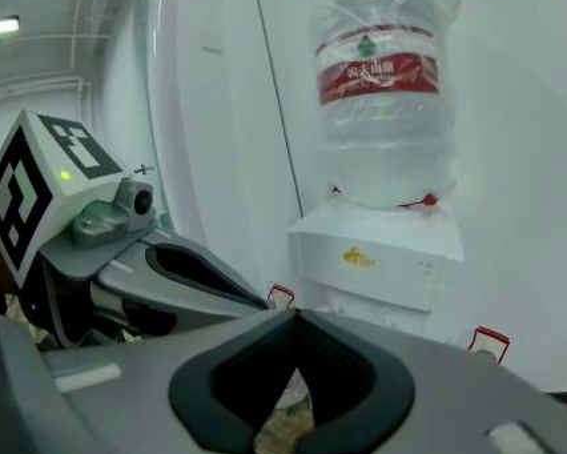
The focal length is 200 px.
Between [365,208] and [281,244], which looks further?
[281,244]

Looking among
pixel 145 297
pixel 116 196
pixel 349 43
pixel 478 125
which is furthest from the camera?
pixel 478 125

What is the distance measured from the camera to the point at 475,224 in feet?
1.21

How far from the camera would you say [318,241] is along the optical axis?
0.34 m

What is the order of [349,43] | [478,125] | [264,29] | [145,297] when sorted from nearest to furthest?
[145,297], [349,43], [478,125], [264,29]

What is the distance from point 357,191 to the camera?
13.62 inches

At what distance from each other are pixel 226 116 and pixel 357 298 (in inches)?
29.51

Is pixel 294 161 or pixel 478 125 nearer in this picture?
pixel 478 125

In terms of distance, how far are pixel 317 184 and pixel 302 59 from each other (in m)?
0.38

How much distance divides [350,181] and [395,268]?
16.6cm

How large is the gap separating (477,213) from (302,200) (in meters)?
0.50

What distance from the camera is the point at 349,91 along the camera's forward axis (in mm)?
241

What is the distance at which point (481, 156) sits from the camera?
31.4cm

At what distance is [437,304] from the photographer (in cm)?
24.5

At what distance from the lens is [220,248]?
2.608 ft

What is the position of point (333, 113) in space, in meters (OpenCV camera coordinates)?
(0.077, -0.177, 0.280)

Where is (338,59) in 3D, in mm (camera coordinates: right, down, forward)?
(78, -245, 231)

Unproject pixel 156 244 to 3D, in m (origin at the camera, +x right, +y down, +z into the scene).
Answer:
(-0.089, 0.013, 0.130)

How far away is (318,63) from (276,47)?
1.271ft

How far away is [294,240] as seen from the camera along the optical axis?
1.234ft

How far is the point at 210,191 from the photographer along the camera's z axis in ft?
2.37

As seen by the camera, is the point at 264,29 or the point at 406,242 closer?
the point at 406,242

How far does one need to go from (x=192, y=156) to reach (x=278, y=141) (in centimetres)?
30.6
